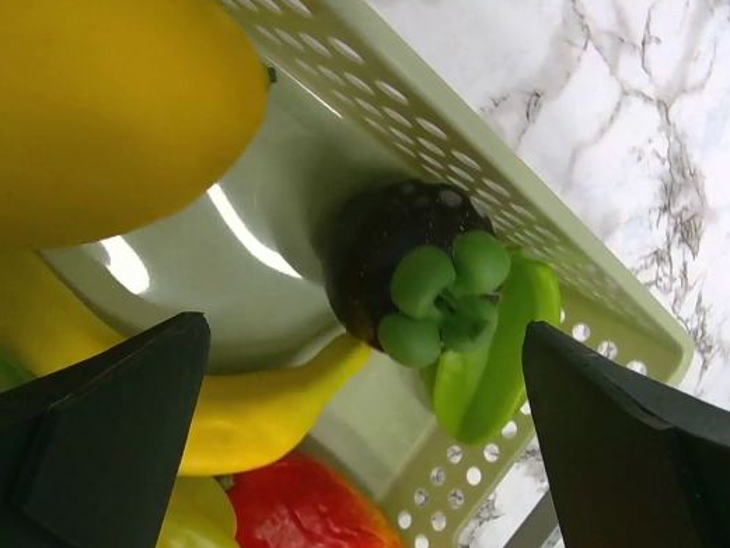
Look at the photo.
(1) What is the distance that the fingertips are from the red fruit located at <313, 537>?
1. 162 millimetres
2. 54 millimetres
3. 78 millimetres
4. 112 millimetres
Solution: 4
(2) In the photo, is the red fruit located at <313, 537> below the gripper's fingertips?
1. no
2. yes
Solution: 2
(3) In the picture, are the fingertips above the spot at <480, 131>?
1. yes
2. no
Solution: 2
